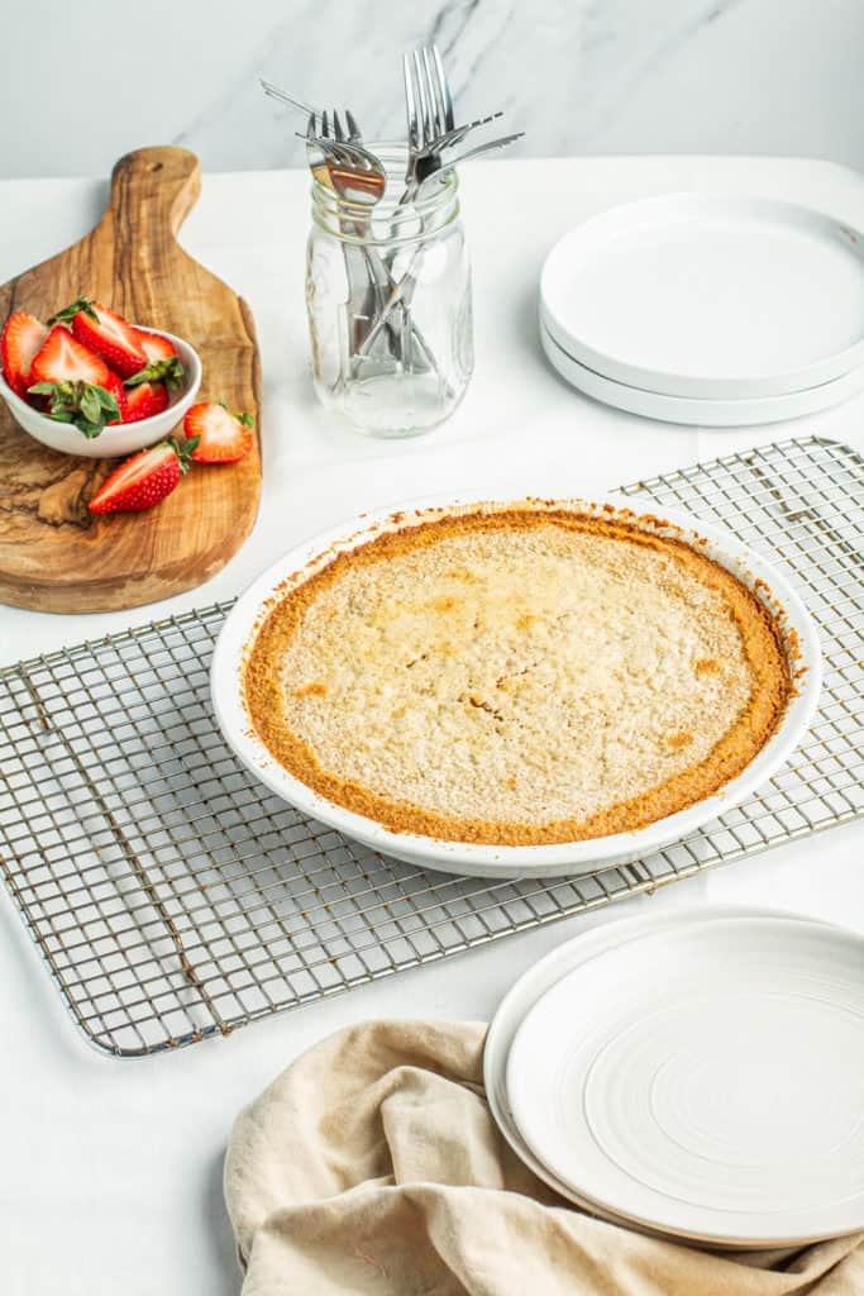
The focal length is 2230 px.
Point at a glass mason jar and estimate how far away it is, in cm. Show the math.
Location: (388, 301)
Edges: (381, 148), (396, 436)
Apparent size = sqrt((396 - 381)**2 + (436 - 148)**2) = 288 px
Real size ~ 15.5 cm
Depth = focal length * real size / apparent size = 2230 * 15.5 / 288 = 120.0 cm
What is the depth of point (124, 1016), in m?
0.90
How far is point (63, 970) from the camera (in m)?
0.91
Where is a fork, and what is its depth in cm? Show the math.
Location: (421, 148)
Edges: (364, 353), (434, 47)
Apparent size = sqrt((434 - 364)**2 + (353 - 47)**2) = 314 px
Real size ~ 16.5 cm
Depth = focal length * real size / apparent size = 2230 * 16.5 / 314 = 117.2 cm
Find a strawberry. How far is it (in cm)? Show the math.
Location: (143, 480)
Edges: (91, 511), (194, 446)
Apparent size = sqrt((194 - 91)**2 + (511 - 446)**2) = 122 px
Real size ~ 6.3 cm
Depth = focal length * real size / apparent size = 2230 * 6.3 / 122 = 115.2 cm
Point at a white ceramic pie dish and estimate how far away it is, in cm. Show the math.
Location: (495, 853)
Edges: (215, 697), (816, 697)
Apparent size = 816 - 215 = 601 px
Real size ~ 25.8 cm
Depth = focal length * real size / apparent size = 2230 * 25.8 / 601 = 95.7 cm
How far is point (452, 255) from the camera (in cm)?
118.7
